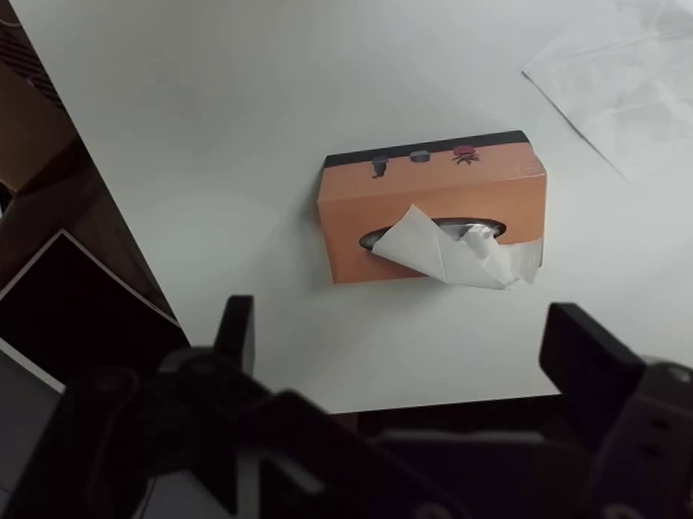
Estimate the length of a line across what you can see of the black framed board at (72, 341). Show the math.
True size ≈ 38.0 cm
Edge pixels: (41, 380), (123, 281)
Apparent size = √((123 - 41)² + (380 - 281)²) = 129 px
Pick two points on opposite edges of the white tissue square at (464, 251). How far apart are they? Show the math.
True size ≈ 17.0 cm
Edge pixels: (376, 234), (540, 266)
Apparent size = √((540 - 376)² + (266 - 234)²) = 167 px
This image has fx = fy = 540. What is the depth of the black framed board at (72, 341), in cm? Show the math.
Distance = focal length · true size / apparent size = 540 · 38.0 / 129 = 159.1 cm
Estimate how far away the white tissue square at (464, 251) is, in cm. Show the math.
Distance = focal length · true size / apparent size = 540 · 17.0 / 167 = 55.0 cm
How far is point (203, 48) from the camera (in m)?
0.629
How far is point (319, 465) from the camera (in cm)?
8.1
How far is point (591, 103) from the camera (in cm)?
61.2
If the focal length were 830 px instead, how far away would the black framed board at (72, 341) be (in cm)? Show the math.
Distance = focal length · true size / apparent size = 830 · 38.0 / 129 = 244.5 cm
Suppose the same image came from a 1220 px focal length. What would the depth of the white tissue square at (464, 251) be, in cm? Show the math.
Distance = focal length · true size / apparent size = 1220 · 17.0 / 167 = 124.2 cm
